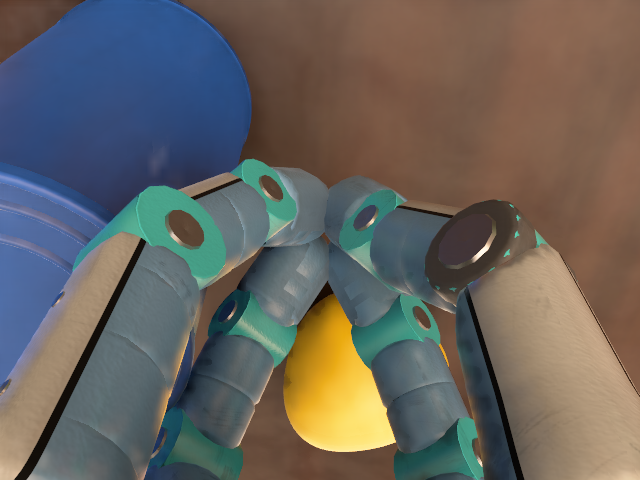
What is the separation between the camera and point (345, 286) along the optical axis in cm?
12.3

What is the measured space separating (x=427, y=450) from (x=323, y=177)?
120 mm

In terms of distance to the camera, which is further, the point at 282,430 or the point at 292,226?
the point at 282,430

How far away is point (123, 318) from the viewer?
61 millimetres

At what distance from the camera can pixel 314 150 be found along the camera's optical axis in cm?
20.1

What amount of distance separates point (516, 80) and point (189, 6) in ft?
0.343

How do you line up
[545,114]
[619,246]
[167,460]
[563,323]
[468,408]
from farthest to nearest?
[468,408], [619,246], [545,114], [167,460], [563,323]

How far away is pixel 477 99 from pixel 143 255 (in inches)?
5.90

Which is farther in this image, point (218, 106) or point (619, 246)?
point (619, 246)

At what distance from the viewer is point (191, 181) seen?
0.387 feet

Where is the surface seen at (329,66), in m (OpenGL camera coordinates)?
(0.003, 0.055, -0.185)

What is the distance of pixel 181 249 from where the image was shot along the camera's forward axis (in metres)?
0.074

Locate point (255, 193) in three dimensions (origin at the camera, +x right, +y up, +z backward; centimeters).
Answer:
(-1.1, 0.8, -9.7)

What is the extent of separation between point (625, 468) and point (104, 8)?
6.28 inches

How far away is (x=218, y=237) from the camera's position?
82 mm

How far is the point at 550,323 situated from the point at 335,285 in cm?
6.8

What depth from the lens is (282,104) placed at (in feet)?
0.629

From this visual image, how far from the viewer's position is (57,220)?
0.091 metres

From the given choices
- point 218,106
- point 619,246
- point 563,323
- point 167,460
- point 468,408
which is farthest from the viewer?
point 468,408

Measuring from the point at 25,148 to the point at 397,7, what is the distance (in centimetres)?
12.2

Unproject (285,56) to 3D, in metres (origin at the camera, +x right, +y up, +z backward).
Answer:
(-0.011, 0.058, -0.183)

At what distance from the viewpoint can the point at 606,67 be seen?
185 millimetres

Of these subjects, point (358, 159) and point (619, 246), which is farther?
point (619, 246)
